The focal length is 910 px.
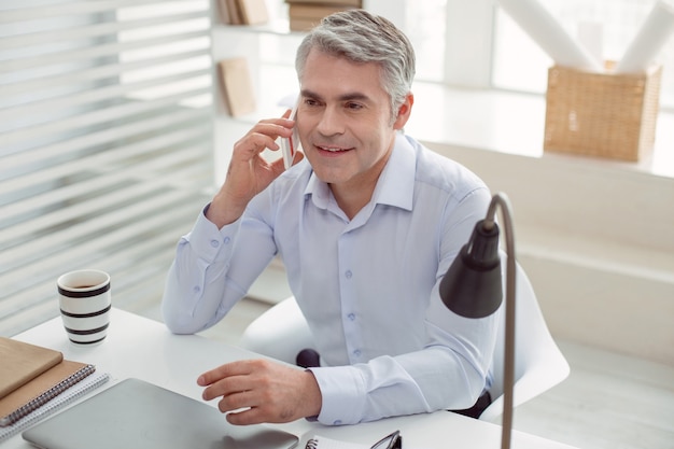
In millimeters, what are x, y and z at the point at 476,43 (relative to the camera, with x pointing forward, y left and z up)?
(3738, -570, 740)

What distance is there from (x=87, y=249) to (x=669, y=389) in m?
2.04

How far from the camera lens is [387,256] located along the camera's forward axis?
1.83 metres

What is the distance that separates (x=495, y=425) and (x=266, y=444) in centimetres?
37

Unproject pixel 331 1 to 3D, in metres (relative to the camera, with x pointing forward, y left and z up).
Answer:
(3.18, 0.02, 0.77)

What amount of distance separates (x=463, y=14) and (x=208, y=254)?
7.30 feet

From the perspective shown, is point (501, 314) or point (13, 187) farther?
point (13, 187)

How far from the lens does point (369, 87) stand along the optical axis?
176 cm

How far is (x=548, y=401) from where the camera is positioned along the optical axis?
2871 mm

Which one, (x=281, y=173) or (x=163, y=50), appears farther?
(x=163, y=50)

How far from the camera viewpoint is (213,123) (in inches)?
144

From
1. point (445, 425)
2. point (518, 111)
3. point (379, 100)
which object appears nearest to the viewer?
point (445, 425)

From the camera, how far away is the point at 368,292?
184cm

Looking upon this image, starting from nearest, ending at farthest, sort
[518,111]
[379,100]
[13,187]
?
[379,100]
[13,187]
[518,111]

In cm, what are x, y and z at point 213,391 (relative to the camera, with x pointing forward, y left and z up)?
(145, 20, -26)

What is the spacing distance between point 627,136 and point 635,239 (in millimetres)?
371

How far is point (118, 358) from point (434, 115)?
6.97 feet

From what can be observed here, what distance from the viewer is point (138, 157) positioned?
3.89 m

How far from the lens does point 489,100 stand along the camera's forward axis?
3727mm

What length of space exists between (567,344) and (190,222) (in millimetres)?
1567

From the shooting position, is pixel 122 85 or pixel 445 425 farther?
pixel 122 85

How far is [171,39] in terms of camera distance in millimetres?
3389

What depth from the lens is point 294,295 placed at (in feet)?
6.53
